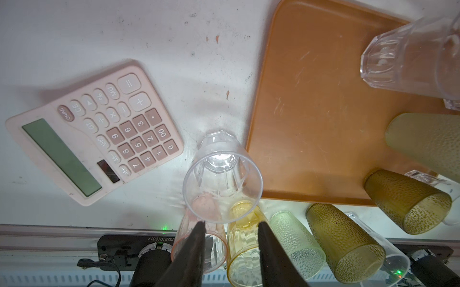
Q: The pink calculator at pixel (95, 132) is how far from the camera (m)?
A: ~0.194m
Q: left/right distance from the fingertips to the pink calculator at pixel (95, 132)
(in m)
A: left 0.162m
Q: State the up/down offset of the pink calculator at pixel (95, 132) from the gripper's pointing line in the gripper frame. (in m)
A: up 0.010m
